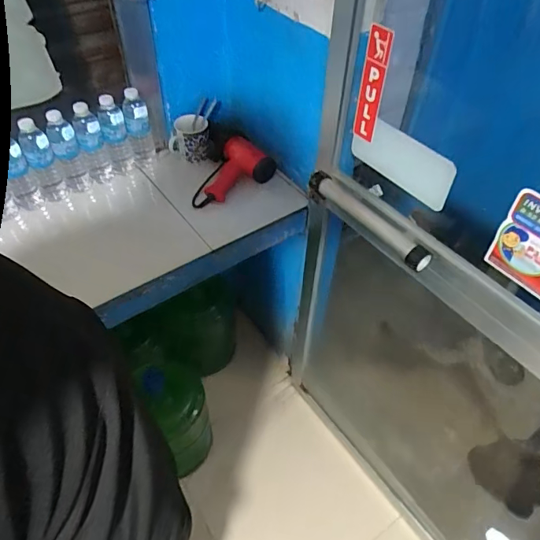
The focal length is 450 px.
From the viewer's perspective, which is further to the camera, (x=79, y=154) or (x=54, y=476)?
(x=79, y=154)

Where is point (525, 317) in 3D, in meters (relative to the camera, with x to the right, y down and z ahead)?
(0.408, 0.076, 0.720)

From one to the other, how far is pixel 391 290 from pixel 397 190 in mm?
1211

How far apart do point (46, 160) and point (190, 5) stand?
50.1cm

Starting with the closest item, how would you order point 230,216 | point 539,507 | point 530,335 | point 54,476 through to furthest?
point 54,476 → point 530,335 → point 230,216 → point 539,507

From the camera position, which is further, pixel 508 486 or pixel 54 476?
pixel 508 486

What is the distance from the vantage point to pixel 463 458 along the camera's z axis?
154.5 cm

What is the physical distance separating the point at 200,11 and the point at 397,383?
1.434m

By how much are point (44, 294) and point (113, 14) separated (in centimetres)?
109.9

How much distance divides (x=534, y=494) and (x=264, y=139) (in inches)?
53.69

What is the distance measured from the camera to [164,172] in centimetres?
122.4

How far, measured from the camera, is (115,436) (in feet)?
0.811

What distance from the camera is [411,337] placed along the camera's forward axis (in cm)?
185.4

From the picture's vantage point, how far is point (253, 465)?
1.531 meters

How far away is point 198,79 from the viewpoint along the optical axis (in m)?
1.199

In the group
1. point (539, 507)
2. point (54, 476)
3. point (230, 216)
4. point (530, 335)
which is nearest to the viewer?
point (54, 476)

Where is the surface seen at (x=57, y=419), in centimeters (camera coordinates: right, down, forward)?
(-10.0, 7.0, 21.1)

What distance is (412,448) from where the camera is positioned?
160.8 centimetres

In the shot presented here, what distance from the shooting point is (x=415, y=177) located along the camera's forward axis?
775mm

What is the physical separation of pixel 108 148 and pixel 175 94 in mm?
279

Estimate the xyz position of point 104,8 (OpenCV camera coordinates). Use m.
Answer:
(-0.408, -0.644, 1.109)

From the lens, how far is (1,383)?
0.641 feet

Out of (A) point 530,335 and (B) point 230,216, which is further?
(B) point 230,216
